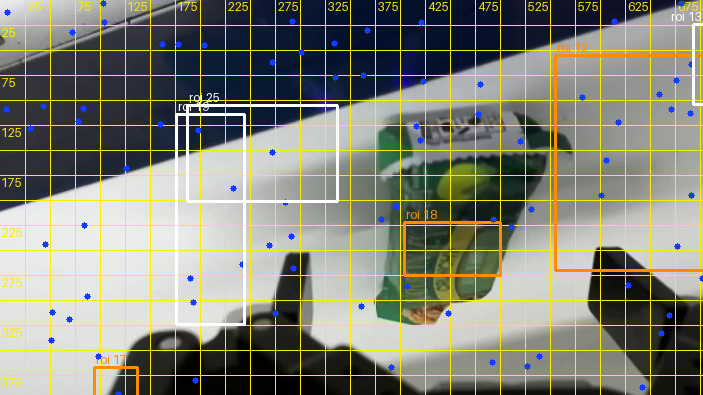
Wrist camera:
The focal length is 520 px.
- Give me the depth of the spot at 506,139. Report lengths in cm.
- approximately 13.9 centimetres
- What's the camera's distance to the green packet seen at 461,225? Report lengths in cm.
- approximately 15.6 centimetres
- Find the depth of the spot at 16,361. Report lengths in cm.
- approximately 24.8 centimetres
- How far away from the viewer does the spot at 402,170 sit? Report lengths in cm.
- approximately 14.1 centimetres
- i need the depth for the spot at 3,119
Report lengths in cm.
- approximately 18.4 centimetres
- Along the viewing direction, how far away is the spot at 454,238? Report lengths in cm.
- approximately 16.2 centimetres
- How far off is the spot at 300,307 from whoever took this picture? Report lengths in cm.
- approximately 12.1 centimetres
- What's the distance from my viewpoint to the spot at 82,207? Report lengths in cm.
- approximately 16.1 centimetres
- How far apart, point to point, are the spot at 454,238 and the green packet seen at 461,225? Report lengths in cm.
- approximately 0.7 centimetres
